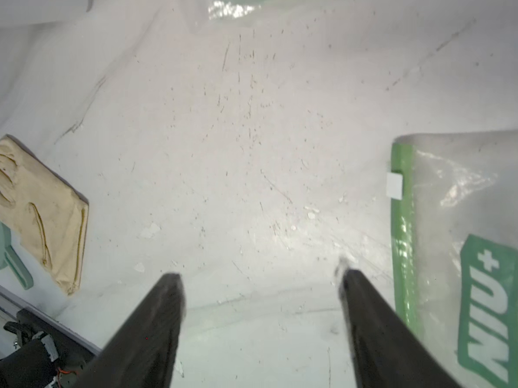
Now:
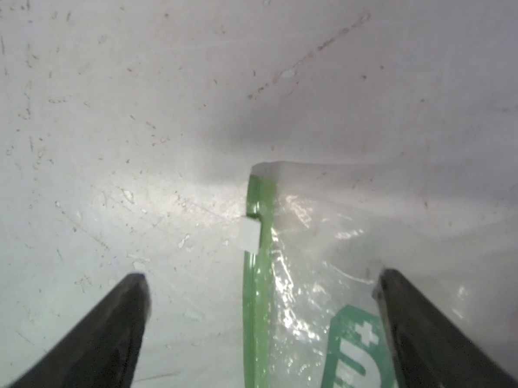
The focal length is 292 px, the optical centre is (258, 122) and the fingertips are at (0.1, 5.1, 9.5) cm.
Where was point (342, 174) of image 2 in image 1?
[467, 140]
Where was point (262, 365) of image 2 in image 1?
[410, 287]
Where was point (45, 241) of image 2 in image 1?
[253, 196]
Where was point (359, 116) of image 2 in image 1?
[476, 92]
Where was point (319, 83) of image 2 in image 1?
[439, 73]
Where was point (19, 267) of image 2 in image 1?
[237, 214]
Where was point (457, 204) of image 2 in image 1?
out of view
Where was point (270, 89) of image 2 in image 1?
[402, 82]
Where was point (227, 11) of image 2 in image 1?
[368, 37]
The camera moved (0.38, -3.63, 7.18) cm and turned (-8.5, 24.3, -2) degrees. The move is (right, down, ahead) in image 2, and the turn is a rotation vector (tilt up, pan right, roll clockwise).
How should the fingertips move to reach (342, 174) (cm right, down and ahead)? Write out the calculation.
In image 1: (467, 140)
Lens distortion: small
Corrected for the turn = (467, 140) rotated by (8.5, -24.3, 2) degrees = (316, 101)
Parallax in y = 101 − 174 = -73 px
Pixels from centre = 101 − 122 = -21 px
Depth = (focal length × move down − pixels from centre × move ahead) ÷ parallax = (292 × (-3.63) − (-21) × 7.18) ÷ (-73) = (-1059.96 − (-150.78)) ÷ (-73) = -909.18 ÷ (-73) = 12.5 cm
Right of the camera = (x − centre x) × depth ÷ focal length = (342 − 258) × 12.5 ÷ 292 = 3.6 cm
Down from the camera = (y − centre y) × depth ÷ focal length = (174 − 122) × 12.5 ÷ 292 = 2.2 cm
Offset = (right, down, depth) − fingertips = (3.6, 2.2, 12.5) − (0.1, 5.1, 9.5) = (3.5, -2.9, 3.0) cm
Between the fingers? no
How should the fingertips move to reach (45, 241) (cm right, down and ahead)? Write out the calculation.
In image 1: (253, 196)
Lens distortion: small
Corrected for the turn = (253, 196) rotated by (8.5, -24.3, 2) degrees = (120, 153)
Parallax in y = 153 − 241 = -88 px
Pixels from centre = 153 − 122 = 31 px
Depth = (focal length × move down − pixels from centre × move ahead) ÷ parallax = (292 × (-3.63) − 31 × 7.18) ÷ (-88) = (-1059.96 − 222.58) ÷ (-88) = -1282.54 ÷ (-88) = 14.6 cm
Right of the camera ≈ -10.7 cm
Down from the camera ≈ 5.5 cm
Offset = (right, down, depth) − fingertips = (-10.7, 5.5, 14.6) − (0.1, 5.1, 9.5) = (-10.8, 0.4, 5.1) cm
Between the fingers? no
